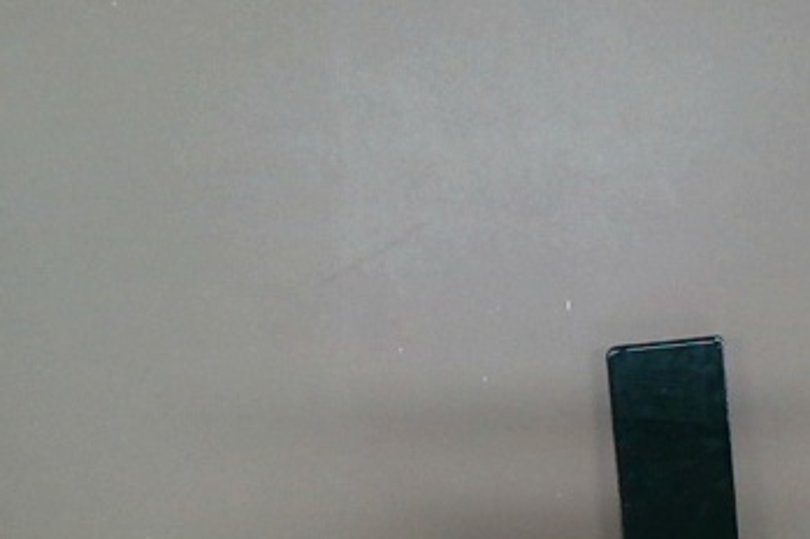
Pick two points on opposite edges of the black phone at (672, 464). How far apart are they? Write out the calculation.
Real span ≈ 6.9 cm
Endpoints: (618, 469), (729, 459)
Apparent span = √((729 − 618)² + (469 − 459)²) = 111 px
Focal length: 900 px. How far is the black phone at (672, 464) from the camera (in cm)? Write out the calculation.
Depth = focal length × real span ÷ apparent span = 900 × 6.9 ÷ 111 = 55.9 cm
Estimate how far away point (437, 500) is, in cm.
57.4
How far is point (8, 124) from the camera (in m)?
0.550
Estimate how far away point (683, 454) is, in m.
0.558
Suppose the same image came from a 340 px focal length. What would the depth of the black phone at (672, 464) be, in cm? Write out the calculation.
Depth = focal length × real span ÷ apparent span = 340 × 6.9 ÷ 111 = 21.1 cm
